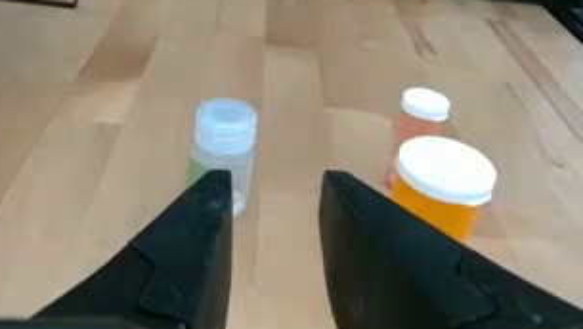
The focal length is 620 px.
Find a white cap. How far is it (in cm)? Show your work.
Position in the image: (448, 169)
Edge pixels: (398, 154), (494, 186)
Size in pixels = sqrt((494 - 398)**2 + (186 - 154)**2) = 101 px
Actual size ~ 4.4 cm
Distance from the camera = focal length * actual size / size in pixels = 620 * 4.4 / 101 = 27.0 cm
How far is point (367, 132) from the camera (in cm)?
42.5
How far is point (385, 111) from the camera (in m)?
0.45
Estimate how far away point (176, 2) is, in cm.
59.2
